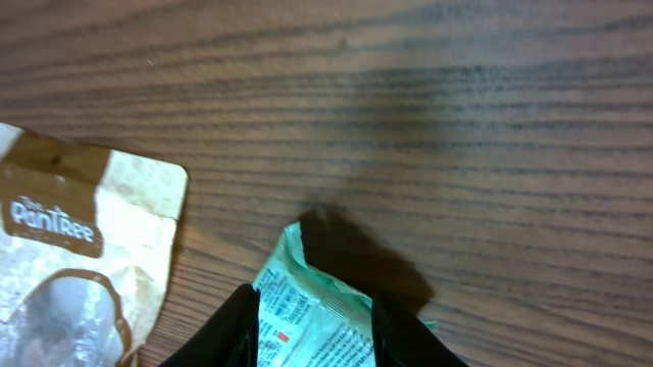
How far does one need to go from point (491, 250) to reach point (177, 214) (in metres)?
0.15

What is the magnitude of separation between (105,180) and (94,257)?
0.05 metres

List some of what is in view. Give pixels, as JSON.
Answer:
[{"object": "packet", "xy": [305, 280]}]

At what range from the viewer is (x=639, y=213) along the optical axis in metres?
0.13

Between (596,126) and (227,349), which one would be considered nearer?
(227,349)

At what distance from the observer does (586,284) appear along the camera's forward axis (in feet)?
0.45

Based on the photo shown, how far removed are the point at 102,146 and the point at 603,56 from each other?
241 mm

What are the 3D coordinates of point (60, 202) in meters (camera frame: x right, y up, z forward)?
(-0.144, -0.011, 0.180)

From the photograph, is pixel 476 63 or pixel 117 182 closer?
pixel 476 63

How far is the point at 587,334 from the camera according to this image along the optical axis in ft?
0.46

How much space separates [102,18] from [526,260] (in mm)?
239

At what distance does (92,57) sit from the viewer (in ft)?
0.58

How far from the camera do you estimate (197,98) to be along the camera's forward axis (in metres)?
0.17

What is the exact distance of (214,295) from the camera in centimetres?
18.3

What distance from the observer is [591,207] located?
0.13 metres

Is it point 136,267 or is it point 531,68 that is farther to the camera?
point 136,267

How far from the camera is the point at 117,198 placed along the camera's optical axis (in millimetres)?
170

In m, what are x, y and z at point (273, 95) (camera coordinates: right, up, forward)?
(-0.024, 0.041, 0.157)
